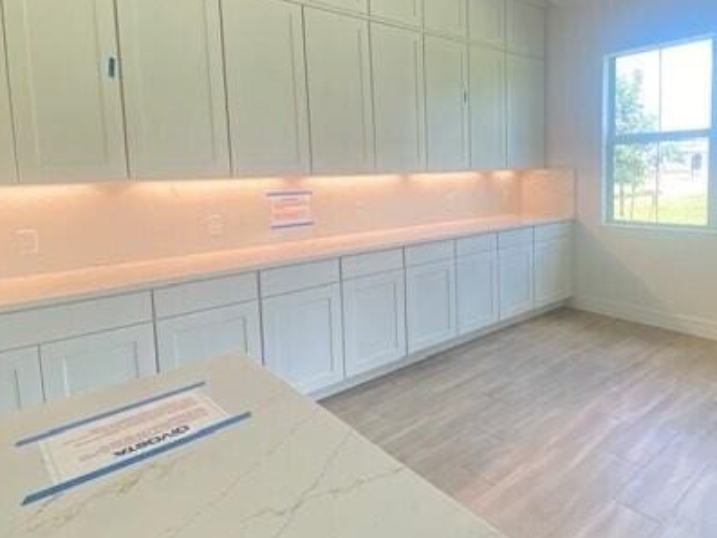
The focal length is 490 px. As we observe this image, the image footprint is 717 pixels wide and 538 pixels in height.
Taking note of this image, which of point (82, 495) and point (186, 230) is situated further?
point (186, 230)

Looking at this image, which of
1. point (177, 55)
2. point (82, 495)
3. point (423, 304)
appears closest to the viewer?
point (82, 495)

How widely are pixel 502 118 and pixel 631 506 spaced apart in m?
3.09

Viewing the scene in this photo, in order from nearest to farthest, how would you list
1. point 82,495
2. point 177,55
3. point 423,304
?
point 82,495, point 177,55, point 423,304

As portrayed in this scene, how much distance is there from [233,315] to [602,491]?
1906mm

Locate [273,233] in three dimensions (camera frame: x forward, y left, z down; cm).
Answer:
(331, 52, -25)

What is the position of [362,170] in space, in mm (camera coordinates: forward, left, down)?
(3289, -43, -679)

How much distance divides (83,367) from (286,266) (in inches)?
38.1

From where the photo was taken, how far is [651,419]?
248 cm

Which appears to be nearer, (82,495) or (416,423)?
(82,495)

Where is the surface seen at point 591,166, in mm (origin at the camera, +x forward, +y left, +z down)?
(4049, -2120, -923)

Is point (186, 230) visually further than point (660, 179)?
No

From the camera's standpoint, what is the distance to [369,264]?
310 centimetres

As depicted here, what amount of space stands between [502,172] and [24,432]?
421cm

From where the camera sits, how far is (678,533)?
5.76 ft

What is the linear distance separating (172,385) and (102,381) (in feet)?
4.54

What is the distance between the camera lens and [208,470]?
0.90m

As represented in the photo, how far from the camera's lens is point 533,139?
14.0ft

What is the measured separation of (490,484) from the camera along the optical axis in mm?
2157

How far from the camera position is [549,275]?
4210 mm

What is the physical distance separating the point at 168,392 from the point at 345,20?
2.65m

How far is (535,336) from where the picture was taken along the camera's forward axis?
149 inches

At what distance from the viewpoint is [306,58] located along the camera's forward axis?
9.67 feet
